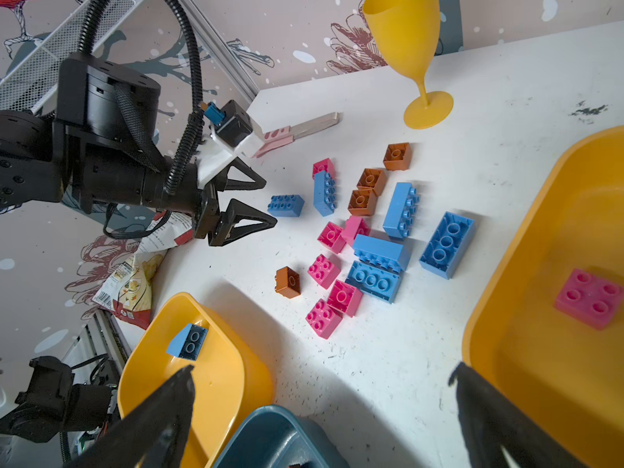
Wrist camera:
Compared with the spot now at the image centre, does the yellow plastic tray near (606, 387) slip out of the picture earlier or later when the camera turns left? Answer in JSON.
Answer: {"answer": "earlier"}
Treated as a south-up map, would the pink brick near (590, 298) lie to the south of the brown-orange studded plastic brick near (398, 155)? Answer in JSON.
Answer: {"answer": "no"}
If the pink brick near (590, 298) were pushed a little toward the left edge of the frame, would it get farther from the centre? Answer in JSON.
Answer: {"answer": "no"}
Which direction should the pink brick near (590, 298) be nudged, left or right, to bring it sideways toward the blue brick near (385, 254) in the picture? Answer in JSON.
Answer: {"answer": "left"}
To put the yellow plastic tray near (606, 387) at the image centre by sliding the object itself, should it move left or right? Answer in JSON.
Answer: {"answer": "left"}
